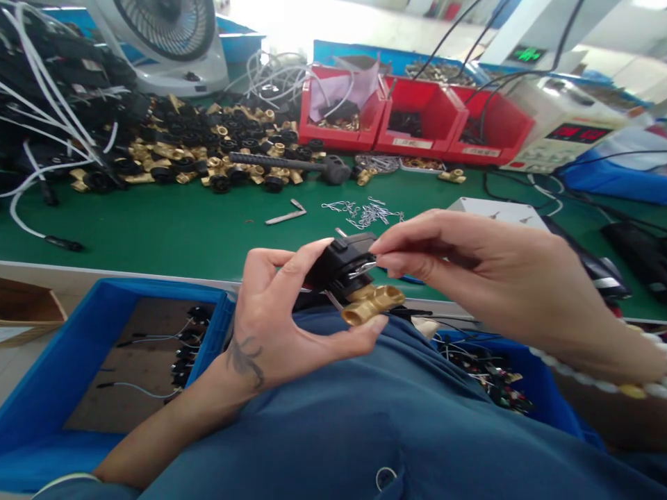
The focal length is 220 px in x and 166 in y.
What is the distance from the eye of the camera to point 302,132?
0.452 m

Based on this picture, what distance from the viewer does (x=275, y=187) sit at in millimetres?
376

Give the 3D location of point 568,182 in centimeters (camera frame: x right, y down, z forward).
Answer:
(53.1, -20.3, 58.4)

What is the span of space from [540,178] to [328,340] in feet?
2.402

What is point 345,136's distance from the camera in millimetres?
467

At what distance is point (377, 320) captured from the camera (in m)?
0.138

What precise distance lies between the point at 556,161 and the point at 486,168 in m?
0.135

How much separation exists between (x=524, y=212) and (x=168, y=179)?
56.9 centimetres

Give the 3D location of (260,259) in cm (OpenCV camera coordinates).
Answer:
(-4.8, 0.8, 13.8)

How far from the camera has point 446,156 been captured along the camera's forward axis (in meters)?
0.528

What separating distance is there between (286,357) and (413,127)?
2.406ft

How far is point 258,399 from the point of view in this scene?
19.1 centimetres

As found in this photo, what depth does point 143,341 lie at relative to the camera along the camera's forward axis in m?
0.747

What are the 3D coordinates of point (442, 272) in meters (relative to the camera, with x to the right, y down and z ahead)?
(0.057, 0.016, 0.125)

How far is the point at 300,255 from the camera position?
13.8cm

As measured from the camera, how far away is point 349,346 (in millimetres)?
128
